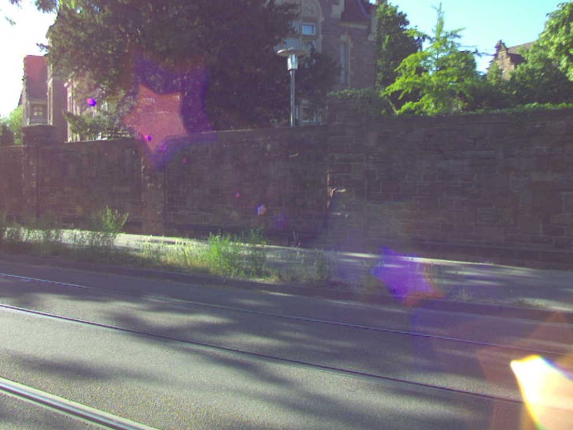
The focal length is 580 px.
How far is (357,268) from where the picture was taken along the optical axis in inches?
356

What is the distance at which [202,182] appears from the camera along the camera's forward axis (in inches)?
491

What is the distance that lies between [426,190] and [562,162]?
1.99 m

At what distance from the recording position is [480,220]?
9661 mm

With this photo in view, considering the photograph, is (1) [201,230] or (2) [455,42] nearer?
(1) [201,230]

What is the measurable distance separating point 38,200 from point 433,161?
10.8 metres

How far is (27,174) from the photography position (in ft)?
50.9

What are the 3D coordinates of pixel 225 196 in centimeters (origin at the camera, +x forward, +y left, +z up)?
(1213, 130, 37)

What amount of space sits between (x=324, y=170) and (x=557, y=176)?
12.3 feet

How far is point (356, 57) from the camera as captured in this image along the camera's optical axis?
124ft

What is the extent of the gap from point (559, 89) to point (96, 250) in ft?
233

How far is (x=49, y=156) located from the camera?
49.8ft

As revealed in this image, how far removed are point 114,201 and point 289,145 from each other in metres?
5.06

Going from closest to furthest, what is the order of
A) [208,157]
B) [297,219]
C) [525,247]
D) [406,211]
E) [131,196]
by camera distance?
[525,247] < [406,211] < [297,219] < [208,157] < [131,196]

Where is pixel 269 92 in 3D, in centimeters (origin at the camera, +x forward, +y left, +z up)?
(2005, 60, 414)

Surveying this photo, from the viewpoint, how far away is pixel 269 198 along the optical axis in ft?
38.1

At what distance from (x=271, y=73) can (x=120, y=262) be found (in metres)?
10.0

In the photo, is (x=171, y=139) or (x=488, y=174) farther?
(x=171, y=139)

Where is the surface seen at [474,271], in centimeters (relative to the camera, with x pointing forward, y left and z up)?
(893, -267, -76)

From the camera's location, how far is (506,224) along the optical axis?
31.1 ft

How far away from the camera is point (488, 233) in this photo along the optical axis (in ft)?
31.6

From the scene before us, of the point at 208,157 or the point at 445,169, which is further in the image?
the point at 208,157

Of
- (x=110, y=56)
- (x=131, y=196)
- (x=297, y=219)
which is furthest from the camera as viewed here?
(x=110, y=56)
